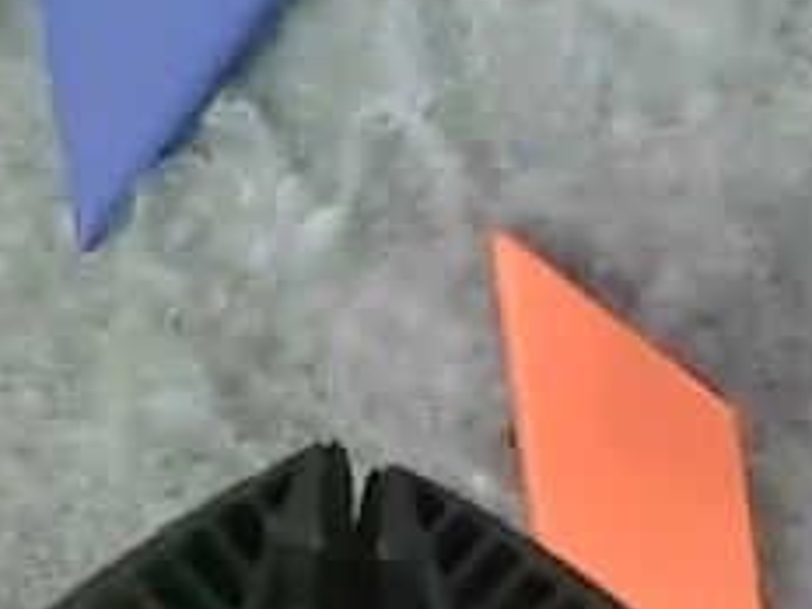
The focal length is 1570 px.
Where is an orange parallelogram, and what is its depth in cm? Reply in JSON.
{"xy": [631, 463], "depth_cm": 18.3}
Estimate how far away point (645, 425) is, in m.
0.18
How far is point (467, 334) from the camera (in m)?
0.19
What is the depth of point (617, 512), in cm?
18.3
